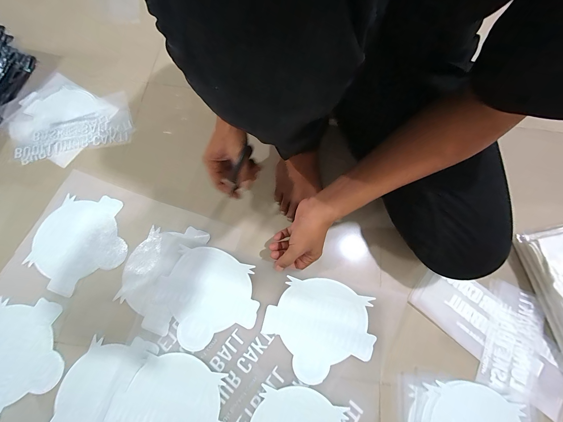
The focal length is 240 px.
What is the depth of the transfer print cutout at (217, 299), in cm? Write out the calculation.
Endpoints: (199, 246), (199, 351)
Physical span ~ 20.0 cm
Span in the image = 351 - 246 = 105 px
Depth = focal length * physical span / span in the image = 240 * 20.0 / 105 = 45.7 cm
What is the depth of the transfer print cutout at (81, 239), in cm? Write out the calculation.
Endpoints: (22, 261), (123, 261)
Physical span ~ 21.0 cm
Span in the image = 123 - 22 = 101 px
Depth = focal length * physical span / span in the image = 240 * 21.0 / 101 = 49.9 cm
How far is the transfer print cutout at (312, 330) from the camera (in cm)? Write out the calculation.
Endpoints: (262, 333), (369, 333)
Physical span ~ 20.1 cm
Span in the image = 369 - 262 = 107 px
Depth = focal length * physical span / span in the image = 240 * 20.1 / 107 = 45.1 cm
